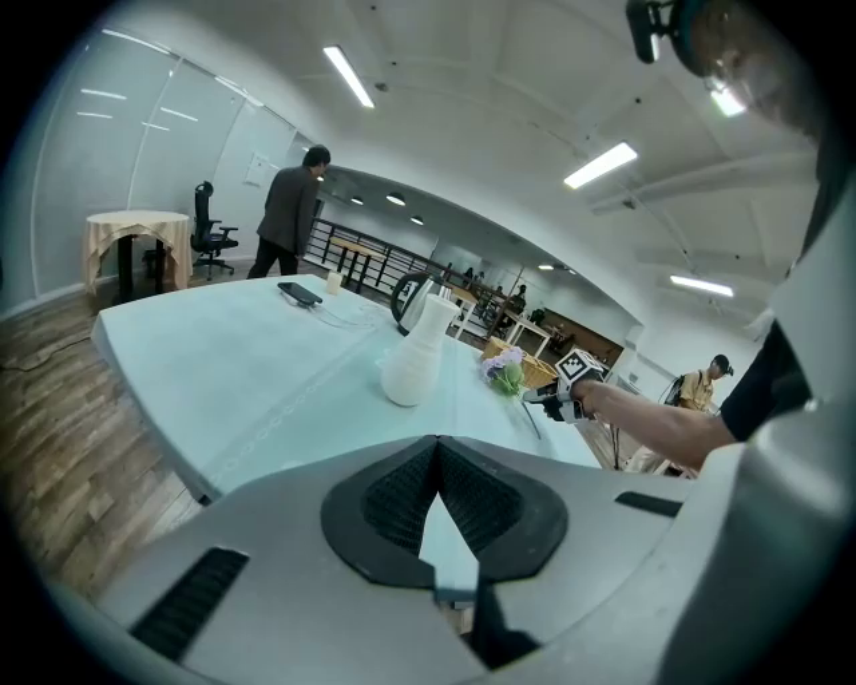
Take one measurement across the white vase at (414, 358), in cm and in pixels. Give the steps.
Real span: about 19.0 cm
Endpoints: (400, 403), (435, 295)
Apparent span = sqrt((435 - 400)^2 + (403 - 295)^2) = 114 px
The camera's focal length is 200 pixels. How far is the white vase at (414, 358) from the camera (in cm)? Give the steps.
Distance = focal length * real span / apparent span = 200 * 19.0 / 114 = 33.3 cm
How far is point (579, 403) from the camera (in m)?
0.376
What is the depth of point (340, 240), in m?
2.852
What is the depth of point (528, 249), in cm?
419.6
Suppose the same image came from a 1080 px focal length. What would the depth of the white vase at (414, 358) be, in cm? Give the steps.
Distance = focal length * real span / apparent span = 1080 * 19.0 / 114 = 180.0 cm
